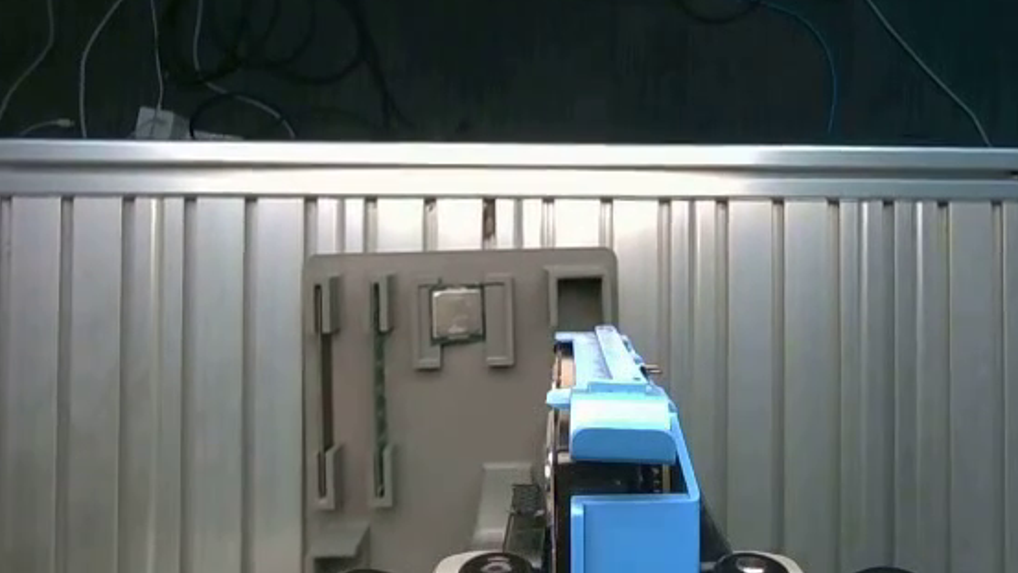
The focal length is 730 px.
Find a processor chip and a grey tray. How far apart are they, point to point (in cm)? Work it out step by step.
Processor chip: pixel (464, 315), depth ~ 47.7 cm
Grey tray: pixel (457, 406), depth ~ 48.1 cm
Difference across the image ~ 6.1 cm
Depth difference = 48.1 - 47.7 = 0.4 cm
Distance = sqrt(difference across the image**2 + depth difference**2) = sqrt(6.1**2 + 0.4**2) = 6.1 cm
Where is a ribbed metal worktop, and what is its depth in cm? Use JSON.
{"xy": [873, 373], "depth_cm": 50.8}
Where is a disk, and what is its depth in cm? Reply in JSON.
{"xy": [623, 520], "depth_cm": 11.0}
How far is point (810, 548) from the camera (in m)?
0.50
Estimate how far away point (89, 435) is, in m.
0.47
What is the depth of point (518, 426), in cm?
48.4
